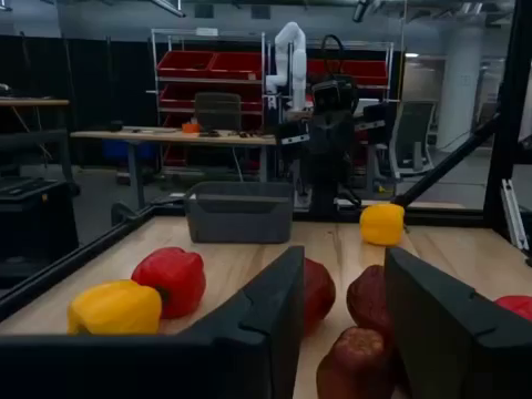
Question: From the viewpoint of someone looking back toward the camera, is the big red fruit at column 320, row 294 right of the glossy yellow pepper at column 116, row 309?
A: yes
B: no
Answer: B

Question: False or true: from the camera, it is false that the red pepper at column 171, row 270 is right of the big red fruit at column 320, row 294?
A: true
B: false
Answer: A

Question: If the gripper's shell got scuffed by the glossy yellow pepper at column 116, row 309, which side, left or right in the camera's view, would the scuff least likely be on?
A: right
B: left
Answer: A

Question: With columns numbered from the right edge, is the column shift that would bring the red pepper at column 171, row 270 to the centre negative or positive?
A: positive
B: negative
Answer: B

